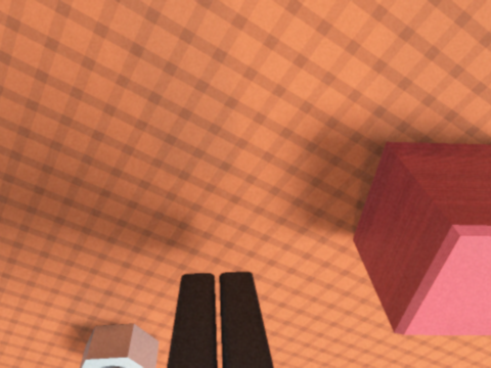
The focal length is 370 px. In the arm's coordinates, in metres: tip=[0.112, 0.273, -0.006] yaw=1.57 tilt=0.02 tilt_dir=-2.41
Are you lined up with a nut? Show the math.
Nut: at (120, 348)
Where the gripper would land: (216, 239)
Gap right in the picture ≈ -0.036 m
Gap up in the picture ≈ -0.043 m
Picture right, in the arm's axes = (cos(yaw), sin(yaw)) = (cos(1.57), sin(1.57)) = (0.001, 1.000)
Picture up, in the arm's axes = (-sin(yaw), cos(yaw)) = (-1.000, 0.001)
Move = gap right × picture right + gap up × picture up = -0.036 × (0.001, 1.000) + (-0.043) × (-1.000, 0.001) = (0.043, -0.036) m
New position = tip + move = (0.112, 0.273) + (0.043, -0.036) = (0.155, 0.237) m
Distance to move = √(0.043² + (-0.036)²) = 0.056 m
Lined up (within 0.02 m)? 0.056 ≥ 0.02, so no
